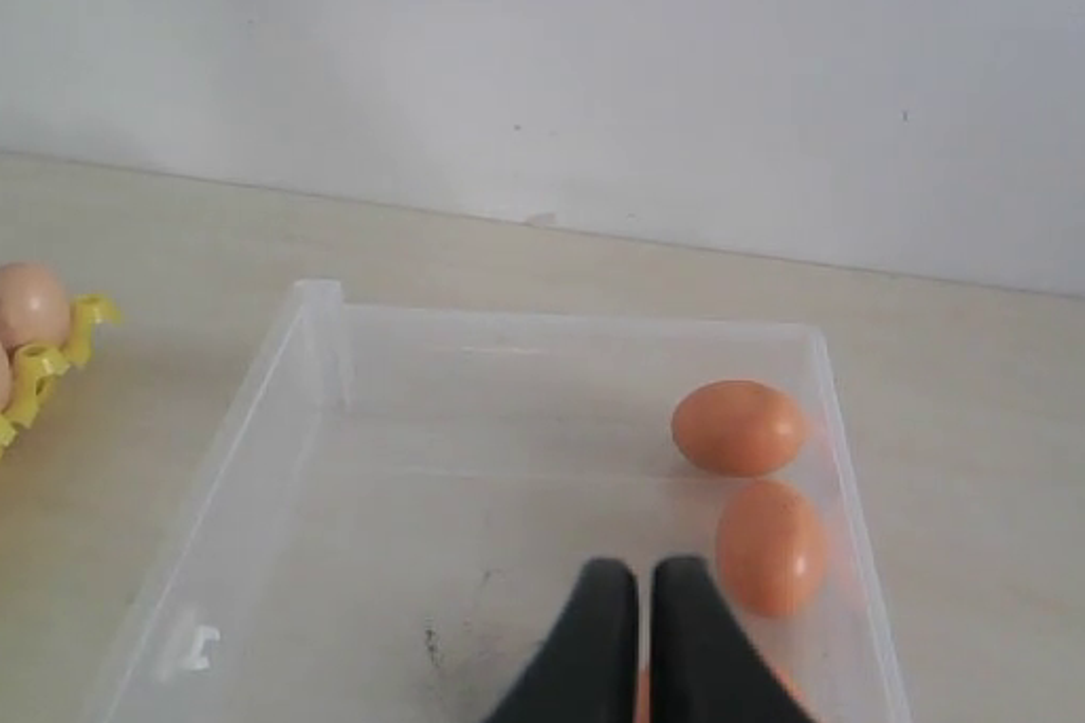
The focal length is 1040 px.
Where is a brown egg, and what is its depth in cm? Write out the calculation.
Position in the image: (739, 428)
Opposite edges: (673, 429), (806, 429)
Span in pixels = 806 - 673 = 133 px
Actual span ≈ 5.9 cm
Depth = focal length × actual span / span in pixels = 1040 × 5.9 / 133 = 46.1 cm
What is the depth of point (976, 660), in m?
0.411
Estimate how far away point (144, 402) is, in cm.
52.0
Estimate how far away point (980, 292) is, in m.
0.621
